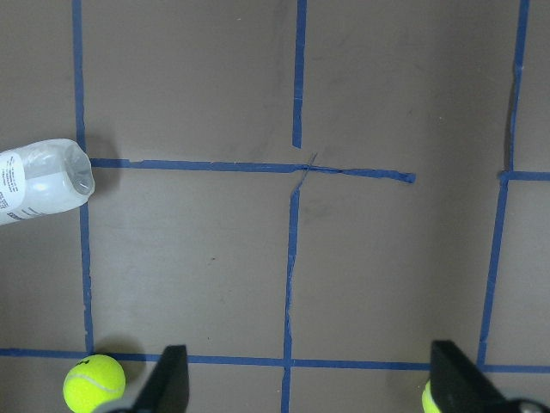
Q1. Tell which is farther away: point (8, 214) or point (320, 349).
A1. Point (320, 349)

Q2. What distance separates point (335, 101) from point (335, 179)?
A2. 86 mm

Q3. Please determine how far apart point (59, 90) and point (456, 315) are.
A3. 525 mm

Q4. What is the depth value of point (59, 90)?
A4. 438 mm

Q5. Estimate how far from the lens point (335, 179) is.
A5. 453 mm

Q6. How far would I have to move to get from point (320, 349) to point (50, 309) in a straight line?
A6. 332 mm

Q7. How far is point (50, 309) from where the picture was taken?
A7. 481 mm

